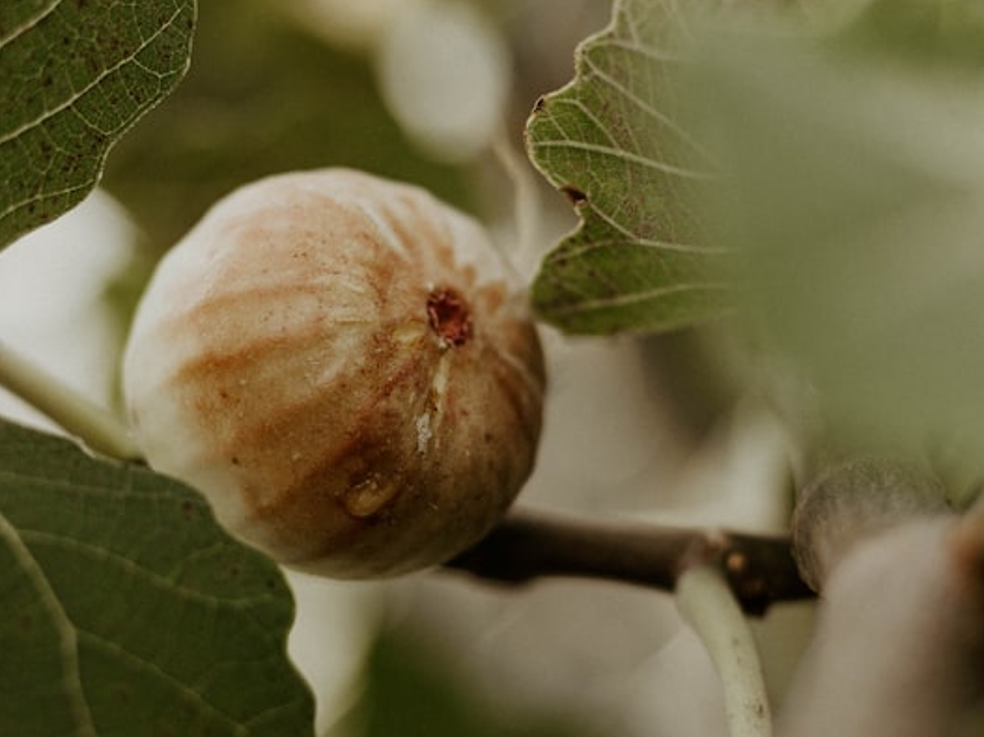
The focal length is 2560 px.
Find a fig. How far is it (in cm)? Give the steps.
Pixel: (340, 374)
Edges: (165, 258), (516, 489)
Size in the image = √((516 − 165)² + (489 − 258)²) = 420 px
Physical size ≈ 4.3 cm
Distance = focal length × physical size ÷ size in the image = 2560 × 4.3 ÷ 420 = 26.2 cm
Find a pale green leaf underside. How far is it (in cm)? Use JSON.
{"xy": [680, 129], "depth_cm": 24.8}
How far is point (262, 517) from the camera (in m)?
0.260
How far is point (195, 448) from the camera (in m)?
0.260
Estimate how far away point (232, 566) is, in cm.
25.4
